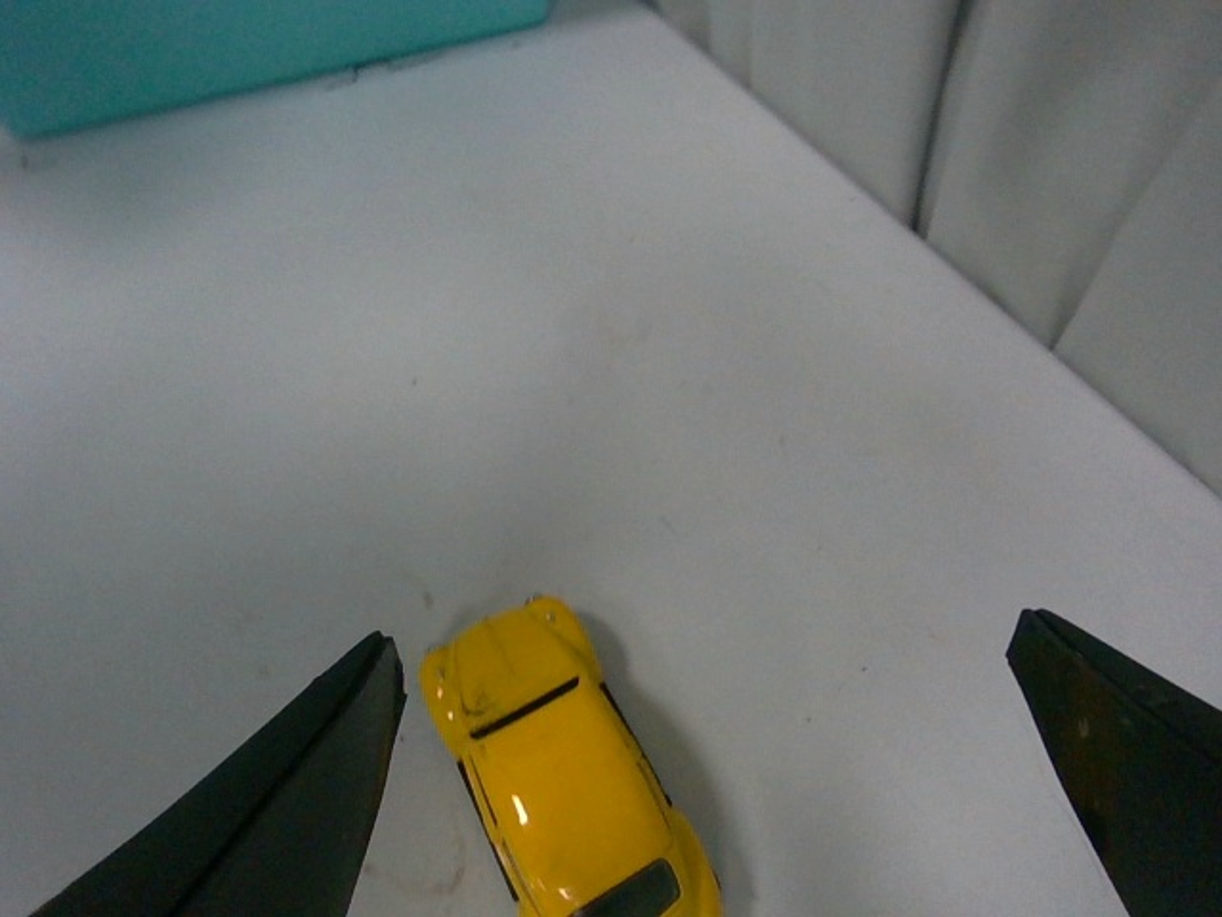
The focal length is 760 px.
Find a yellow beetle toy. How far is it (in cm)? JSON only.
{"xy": [560, 768], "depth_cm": 17.5}
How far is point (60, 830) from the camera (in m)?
0.205
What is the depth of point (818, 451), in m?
0.276
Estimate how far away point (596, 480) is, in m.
0.271
